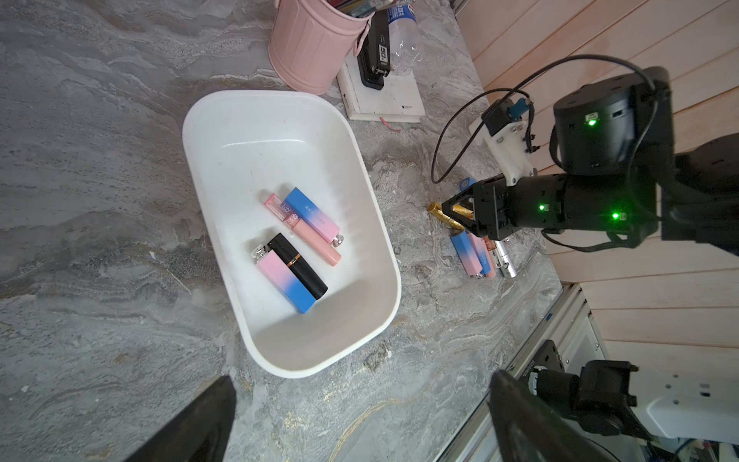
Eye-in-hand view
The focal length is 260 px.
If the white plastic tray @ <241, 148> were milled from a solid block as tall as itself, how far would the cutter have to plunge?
0.063 m.

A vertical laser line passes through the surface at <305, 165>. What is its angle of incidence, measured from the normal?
3 deg.

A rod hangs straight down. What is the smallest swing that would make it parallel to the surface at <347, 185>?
7 deg.

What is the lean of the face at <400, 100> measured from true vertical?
89 deg.

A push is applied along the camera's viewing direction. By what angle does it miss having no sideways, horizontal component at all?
35 deg.

